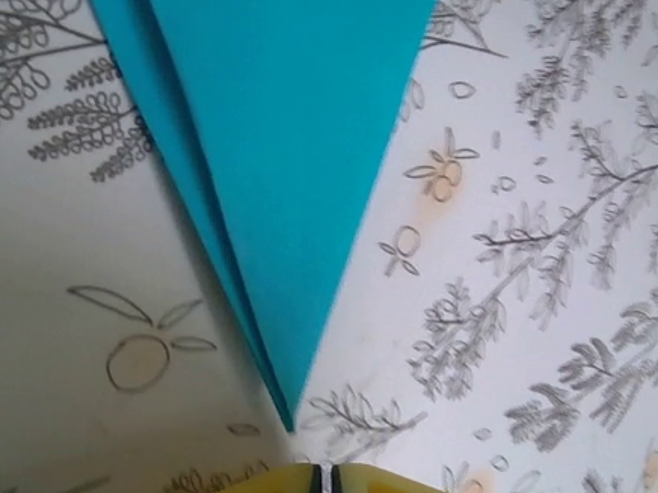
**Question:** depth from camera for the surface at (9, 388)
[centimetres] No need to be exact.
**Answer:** 7cm

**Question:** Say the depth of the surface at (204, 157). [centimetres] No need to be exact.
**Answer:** 8cm

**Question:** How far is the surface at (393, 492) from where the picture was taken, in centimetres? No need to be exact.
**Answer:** 8cm

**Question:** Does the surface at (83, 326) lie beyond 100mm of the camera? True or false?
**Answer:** false

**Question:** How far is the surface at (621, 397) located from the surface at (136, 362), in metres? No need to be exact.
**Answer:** 0.15m

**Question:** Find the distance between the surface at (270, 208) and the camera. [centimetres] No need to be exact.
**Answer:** 8cm

